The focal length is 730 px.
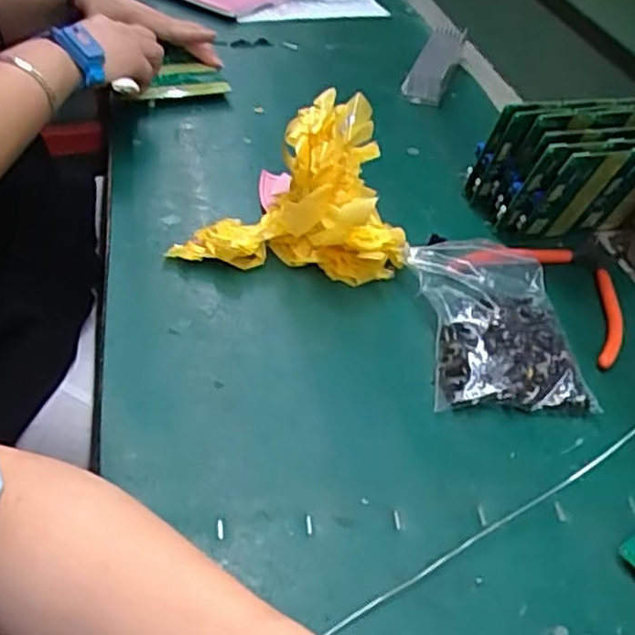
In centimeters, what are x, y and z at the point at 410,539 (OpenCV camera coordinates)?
(4.8, 11.5, 38.1)

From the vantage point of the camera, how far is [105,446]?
396 millimetres

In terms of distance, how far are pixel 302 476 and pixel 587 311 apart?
258mm

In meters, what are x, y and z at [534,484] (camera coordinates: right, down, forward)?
(0.122, 0.094, 0.411)

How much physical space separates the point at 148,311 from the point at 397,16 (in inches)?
24.00

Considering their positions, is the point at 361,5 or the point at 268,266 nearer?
the point at 268,266

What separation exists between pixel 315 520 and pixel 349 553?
24mm

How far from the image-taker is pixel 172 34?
2.349ft

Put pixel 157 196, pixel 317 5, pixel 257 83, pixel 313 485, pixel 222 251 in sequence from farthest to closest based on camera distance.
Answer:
pixel 317 5
pixel 257 83
pixel 157 196
pixel 222 251
pixel 313 485

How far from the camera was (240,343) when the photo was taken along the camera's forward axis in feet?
1.56

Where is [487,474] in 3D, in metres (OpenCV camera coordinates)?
(0.096, 0.089, 0.415)

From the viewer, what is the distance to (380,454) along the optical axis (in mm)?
421

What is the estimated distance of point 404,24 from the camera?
0.89 metres

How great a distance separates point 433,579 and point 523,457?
0.334 ft

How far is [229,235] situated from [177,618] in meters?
0.30

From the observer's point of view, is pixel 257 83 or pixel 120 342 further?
pixel 257 83

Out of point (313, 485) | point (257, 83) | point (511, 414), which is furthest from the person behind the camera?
point (257, 83)

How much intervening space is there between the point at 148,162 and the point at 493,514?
404mm

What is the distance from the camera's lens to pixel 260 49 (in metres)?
0.81

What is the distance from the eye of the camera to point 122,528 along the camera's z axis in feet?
1.02

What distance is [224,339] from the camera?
0.47m

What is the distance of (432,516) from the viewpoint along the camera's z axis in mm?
392

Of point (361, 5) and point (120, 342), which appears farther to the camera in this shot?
point (361, 5)
